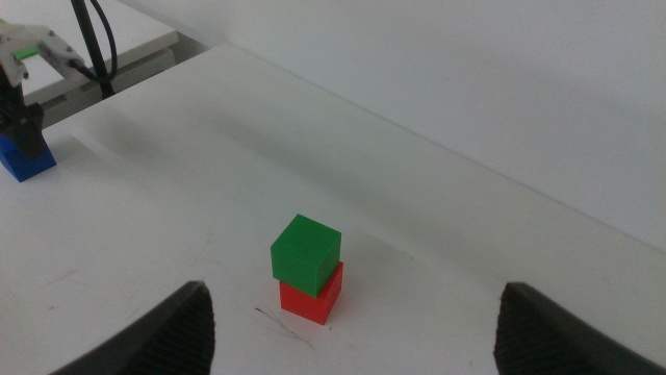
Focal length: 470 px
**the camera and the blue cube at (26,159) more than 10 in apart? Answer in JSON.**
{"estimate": true}

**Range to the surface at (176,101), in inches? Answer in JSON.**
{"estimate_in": 29.6}

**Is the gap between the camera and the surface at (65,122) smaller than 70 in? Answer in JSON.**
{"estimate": true}

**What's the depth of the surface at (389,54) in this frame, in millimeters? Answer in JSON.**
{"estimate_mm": 676}

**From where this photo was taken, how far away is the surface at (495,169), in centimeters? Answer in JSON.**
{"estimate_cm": 67.0}

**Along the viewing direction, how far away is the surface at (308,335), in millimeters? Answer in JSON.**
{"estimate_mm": 475}

